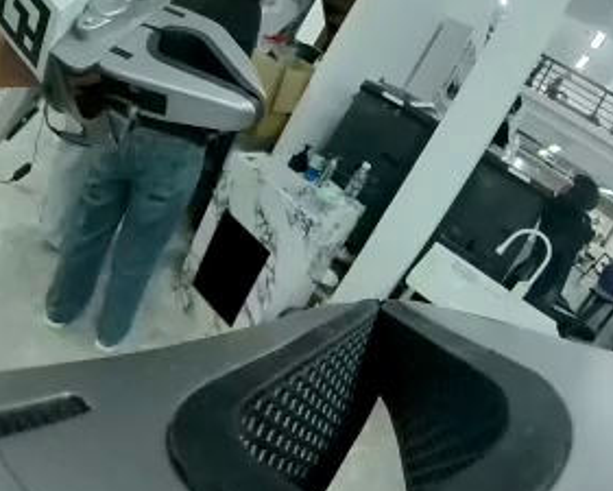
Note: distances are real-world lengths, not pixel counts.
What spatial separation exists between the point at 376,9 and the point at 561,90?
218.59 inches

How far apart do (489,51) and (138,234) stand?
1.406 m

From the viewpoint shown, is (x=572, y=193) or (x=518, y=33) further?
(x=572, y=193)

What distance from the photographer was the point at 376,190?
67.30 inches

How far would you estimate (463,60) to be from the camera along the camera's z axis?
7.430 ft

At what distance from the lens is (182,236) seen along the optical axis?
1864 millimetres

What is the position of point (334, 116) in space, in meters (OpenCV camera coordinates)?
(0.154, -0.764, 1.888)

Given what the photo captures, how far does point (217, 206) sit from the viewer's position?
4.315ft

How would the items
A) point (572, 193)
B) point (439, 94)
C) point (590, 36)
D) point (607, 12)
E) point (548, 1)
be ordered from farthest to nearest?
1. point (590, 36)
2. point (607, 12)
3. point (439, 94)
4. point (572, 193)
5. point (548, 1)

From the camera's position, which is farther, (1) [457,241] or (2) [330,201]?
(1) [457,241]

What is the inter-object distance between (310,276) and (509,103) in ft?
3.529

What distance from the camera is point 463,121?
112.2 centimetres

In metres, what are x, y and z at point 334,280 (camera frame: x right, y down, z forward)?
(0.136, 0.173, 1.683)

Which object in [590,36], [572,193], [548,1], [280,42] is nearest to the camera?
[548,1]

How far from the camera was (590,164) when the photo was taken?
14.981 feet

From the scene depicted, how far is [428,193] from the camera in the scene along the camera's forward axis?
1.274m

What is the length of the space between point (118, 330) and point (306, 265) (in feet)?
2.495

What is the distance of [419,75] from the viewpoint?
2.326 m

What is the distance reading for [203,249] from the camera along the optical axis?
1.407 m

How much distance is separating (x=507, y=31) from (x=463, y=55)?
1.556m

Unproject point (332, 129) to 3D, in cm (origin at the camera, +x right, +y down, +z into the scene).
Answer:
(14.6, -70.1, 195.3)

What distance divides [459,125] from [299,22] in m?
1.768
